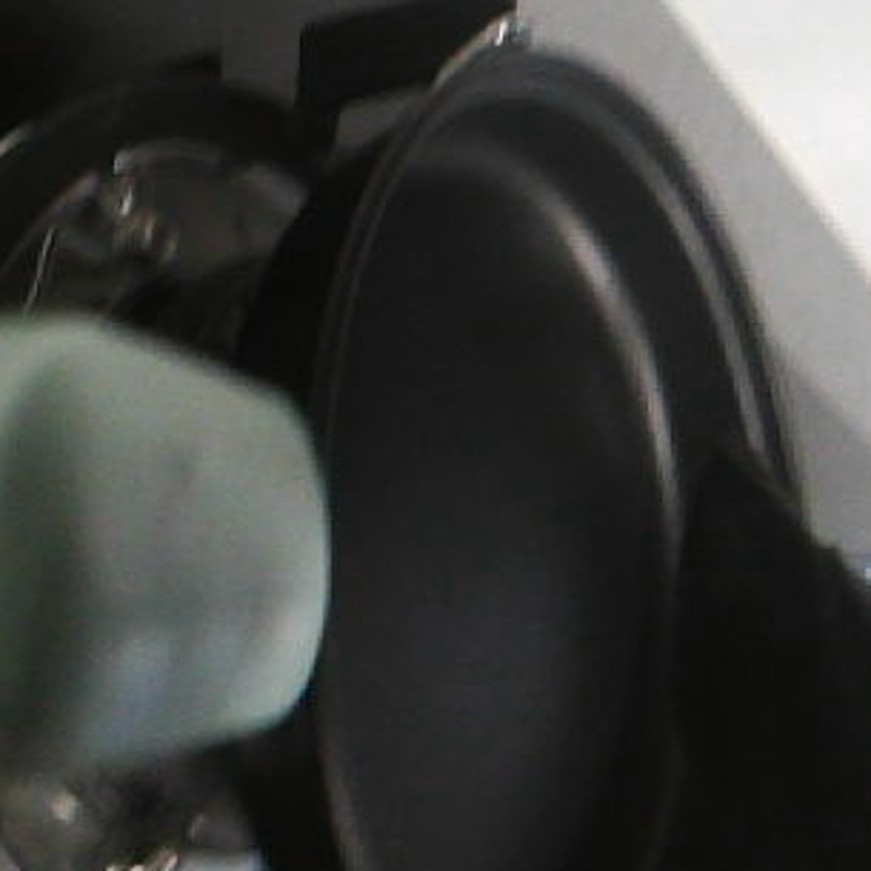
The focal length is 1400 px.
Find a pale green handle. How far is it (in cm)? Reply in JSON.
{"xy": [81, 549], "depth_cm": 8.6}
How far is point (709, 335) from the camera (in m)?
0.29
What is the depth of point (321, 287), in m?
0.17
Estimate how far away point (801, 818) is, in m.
0.09
